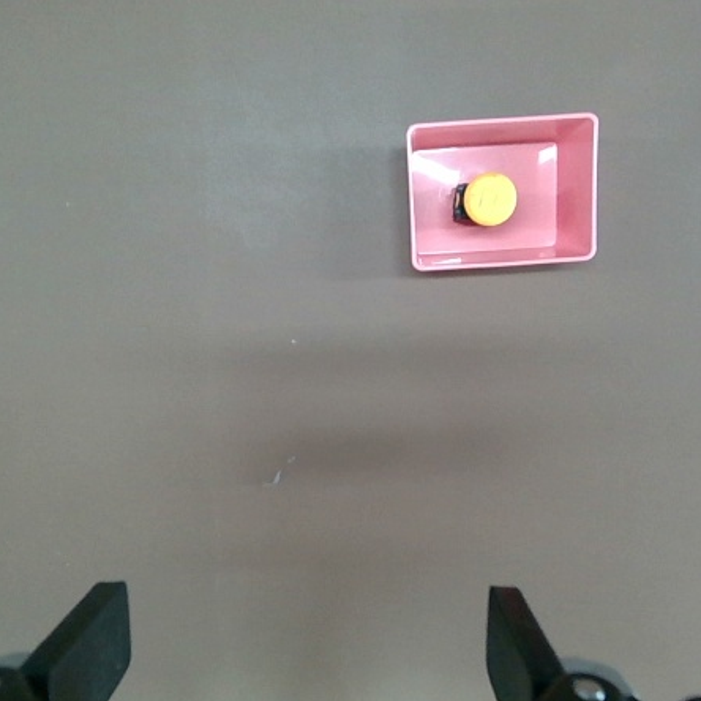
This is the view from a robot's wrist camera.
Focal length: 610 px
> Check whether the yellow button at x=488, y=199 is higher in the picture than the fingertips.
yes
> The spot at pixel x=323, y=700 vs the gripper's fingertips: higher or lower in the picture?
lower
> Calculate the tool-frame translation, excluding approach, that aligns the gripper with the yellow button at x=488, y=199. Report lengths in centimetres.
right 11.4 cm / up 15.9 cm
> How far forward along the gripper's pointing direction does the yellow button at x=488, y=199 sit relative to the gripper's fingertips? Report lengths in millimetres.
310 mm
